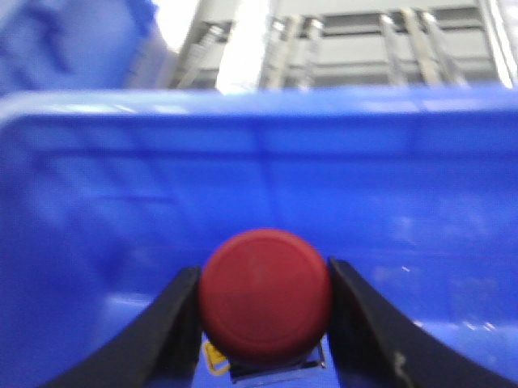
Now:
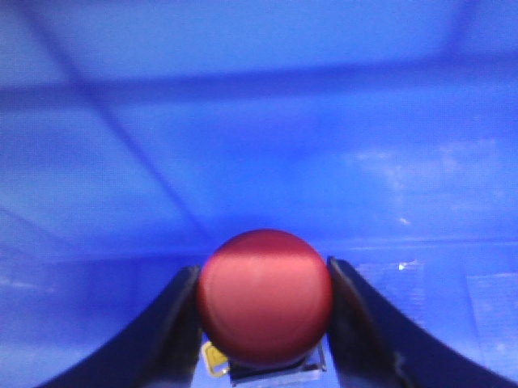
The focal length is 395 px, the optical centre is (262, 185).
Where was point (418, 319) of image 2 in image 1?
[416, 308]
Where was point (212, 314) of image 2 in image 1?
moved
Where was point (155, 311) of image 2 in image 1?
on the gripper
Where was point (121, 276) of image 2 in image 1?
hidden
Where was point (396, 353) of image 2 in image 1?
on the gripper
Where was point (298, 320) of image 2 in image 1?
moved
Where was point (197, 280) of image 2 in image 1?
on the gripper
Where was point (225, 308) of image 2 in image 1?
moved
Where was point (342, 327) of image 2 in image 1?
on the gripper
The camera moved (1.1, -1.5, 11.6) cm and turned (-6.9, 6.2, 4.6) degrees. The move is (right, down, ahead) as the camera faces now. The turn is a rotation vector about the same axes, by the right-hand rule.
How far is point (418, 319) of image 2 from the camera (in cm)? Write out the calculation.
Match in image 1: (416, 308)
Lens distortion: small
With the camera's turn undone = (416, 308) rotated by (6.9, -6.2, -4.6) degrees = (372, 244)
Disparity in y = 244 - 319 = -75 px
Pixels from centre = 244 - 185 = 59 px
Depth = (focal length * move down - pixels from centre * move ahead) / disparity = (395 * (-1.5) - 59 * 11.6) / (-75) = (-592.5 - 684.4) / (-75) = -1276.9 / (-75) = 17.0 cm
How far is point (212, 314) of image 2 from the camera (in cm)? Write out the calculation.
Match in image 1: it moved, so can't triangulate
Depth by eye: about 10.3 cm
